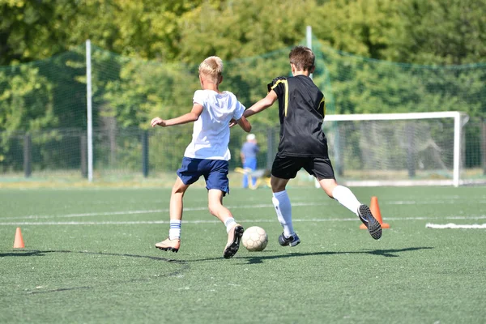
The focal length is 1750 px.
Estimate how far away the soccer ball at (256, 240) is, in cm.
1618.7
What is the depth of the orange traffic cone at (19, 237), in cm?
1784.4
